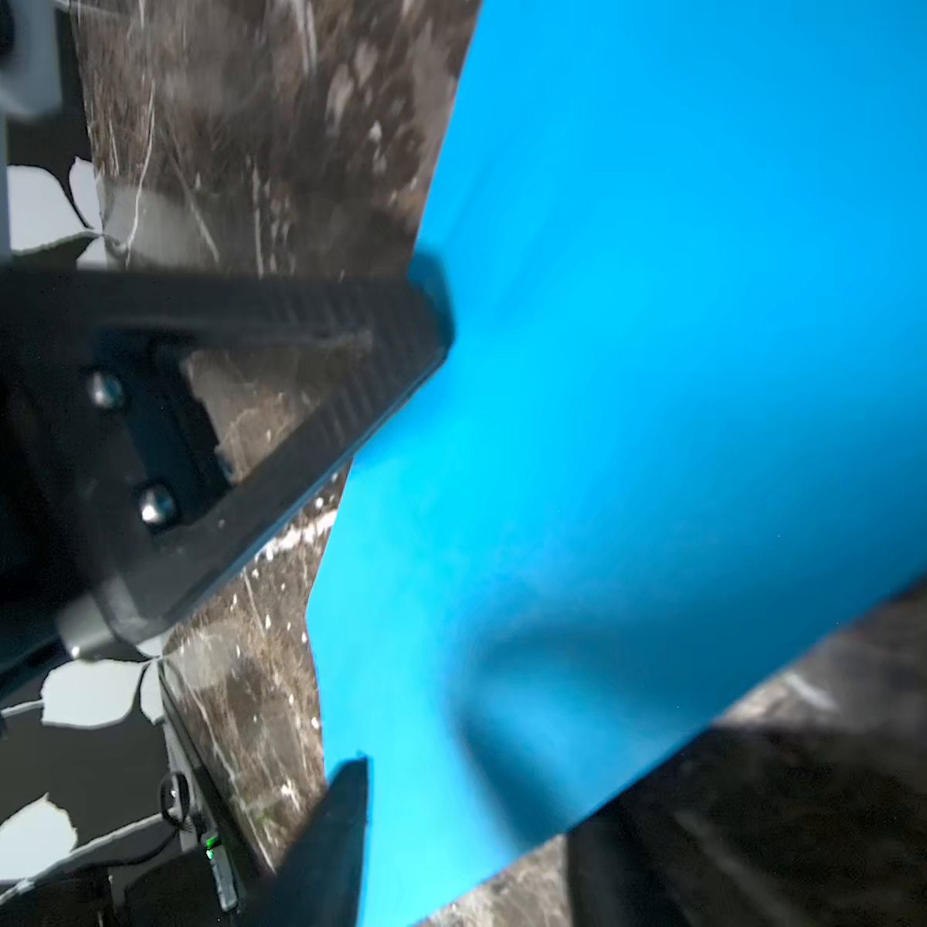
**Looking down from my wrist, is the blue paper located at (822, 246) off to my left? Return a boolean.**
false

